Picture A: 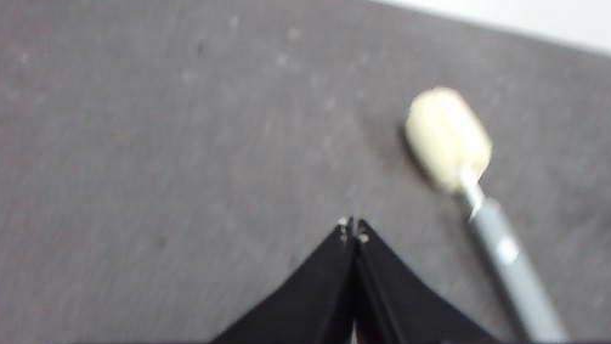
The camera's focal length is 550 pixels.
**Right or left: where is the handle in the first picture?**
Right

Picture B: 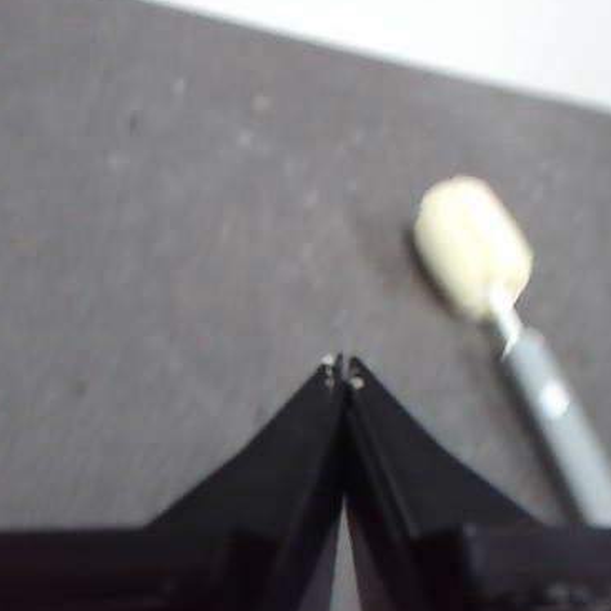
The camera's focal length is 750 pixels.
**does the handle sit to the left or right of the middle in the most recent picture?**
Right

